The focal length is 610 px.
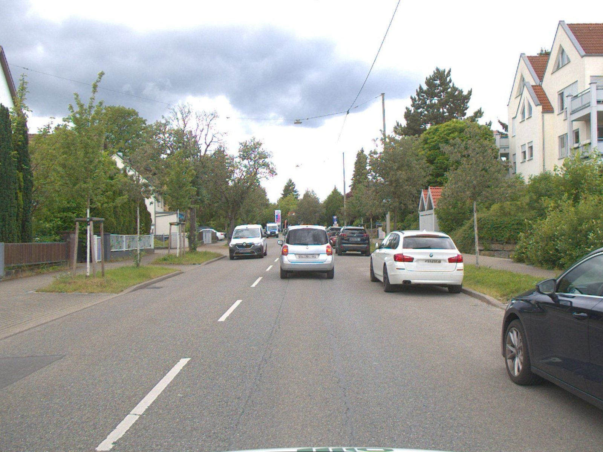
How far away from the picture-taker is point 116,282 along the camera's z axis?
1729 centimetres

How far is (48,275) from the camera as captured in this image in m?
20.5

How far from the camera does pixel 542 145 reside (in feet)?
129

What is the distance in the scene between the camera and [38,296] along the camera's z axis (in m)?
15.0

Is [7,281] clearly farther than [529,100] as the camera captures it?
No

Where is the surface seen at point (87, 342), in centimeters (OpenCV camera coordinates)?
(-313, 163, 897)

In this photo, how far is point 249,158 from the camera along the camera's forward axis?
51.8 m

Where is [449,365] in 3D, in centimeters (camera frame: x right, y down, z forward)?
(168, 151, 688)

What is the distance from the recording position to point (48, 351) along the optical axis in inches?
327

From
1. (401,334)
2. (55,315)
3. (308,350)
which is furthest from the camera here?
(55,315)

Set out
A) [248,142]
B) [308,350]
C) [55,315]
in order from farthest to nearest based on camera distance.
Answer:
[248,142] > [55,315] > [308,350]

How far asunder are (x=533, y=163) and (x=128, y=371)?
38098 mm

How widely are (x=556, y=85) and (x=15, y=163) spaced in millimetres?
32610

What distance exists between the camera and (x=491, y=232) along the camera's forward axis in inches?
1278

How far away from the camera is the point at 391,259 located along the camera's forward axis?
1463cm

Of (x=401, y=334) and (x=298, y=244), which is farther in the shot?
(x=298, y=244)

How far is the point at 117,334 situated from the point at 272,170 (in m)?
43.9

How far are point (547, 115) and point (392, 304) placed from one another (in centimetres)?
3146

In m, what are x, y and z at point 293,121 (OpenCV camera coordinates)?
(-0.53, -6.97, 42.50)

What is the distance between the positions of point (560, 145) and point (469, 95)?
26608mm

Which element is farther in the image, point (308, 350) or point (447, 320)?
point (447, 320)

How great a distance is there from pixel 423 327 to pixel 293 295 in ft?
15.7

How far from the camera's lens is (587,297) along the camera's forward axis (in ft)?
16.3
